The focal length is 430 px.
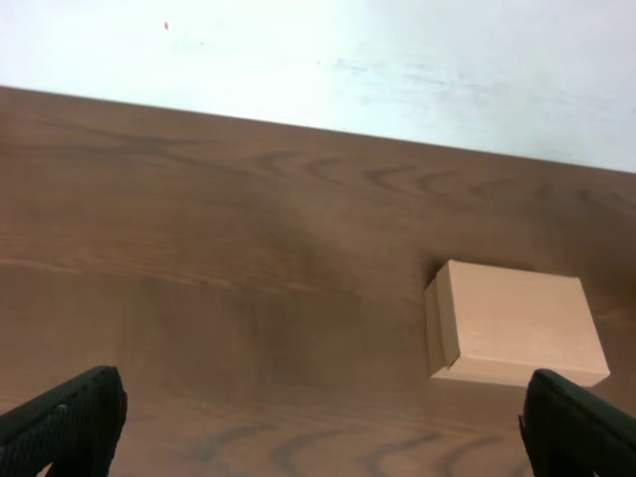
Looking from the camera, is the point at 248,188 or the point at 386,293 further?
the point at 248,188

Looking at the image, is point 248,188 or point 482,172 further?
point 482,172

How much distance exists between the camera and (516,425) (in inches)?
22.80

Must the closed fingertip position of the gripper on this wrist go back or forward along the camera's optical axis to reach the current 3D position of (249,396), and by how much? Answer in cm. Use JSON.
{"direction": "forward", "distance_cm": 46.1}

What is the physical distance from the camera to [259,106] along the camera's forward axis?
0.803 meters

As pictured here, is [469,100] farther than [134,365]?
Yes

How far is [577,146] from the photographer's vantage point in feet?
2.747

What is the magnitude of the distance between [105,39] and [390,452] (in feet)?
2.493

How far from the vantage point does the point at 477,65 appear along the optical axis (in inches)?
27.69

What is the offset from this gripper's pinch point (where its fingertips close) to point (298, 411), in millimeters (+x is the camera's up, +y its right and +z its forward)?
(-189, -24, 459)

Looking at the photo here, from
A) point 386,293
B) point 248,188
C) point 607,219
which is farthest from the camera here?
point 607,219

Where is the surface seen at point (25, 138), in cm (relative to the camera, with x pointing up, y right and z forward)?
(17.2, -50.1, 73.4)

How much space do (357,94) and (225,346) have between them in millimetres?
483

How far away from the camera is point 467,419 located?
0.576m

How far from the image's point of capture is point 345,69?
0.724 m

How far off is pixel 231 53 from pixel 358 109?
0.243 m

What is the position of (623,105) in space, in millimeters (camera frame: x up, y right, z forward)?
(236, 542, 753)

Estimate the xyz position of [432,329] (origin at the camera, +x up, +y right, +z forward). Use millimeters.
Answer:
(-129, 163, 609)

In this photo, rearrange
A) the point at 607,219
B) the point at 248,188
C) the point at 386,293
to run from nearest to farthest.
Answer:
the point at 386,293 < the point at 248,188 < the point at 607,219

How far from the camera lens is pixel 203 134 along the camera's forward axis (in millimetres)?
790

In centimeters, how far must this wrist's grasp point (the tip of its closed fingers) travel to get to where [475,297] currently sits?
50.6

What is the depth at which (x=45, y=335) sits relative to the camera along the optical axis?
563 millimetres

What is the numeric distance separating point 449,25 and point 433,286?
396 mm

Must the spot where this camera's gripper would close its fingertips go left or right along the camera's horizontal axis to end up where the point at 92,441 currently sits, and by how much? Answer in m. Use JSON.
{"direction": "left", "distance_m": 0.044}

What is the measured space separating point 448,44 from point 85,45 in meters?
0.596

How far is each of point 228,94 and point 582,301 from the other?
65.9 centimetres

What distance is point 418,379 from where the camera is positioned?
0.596m
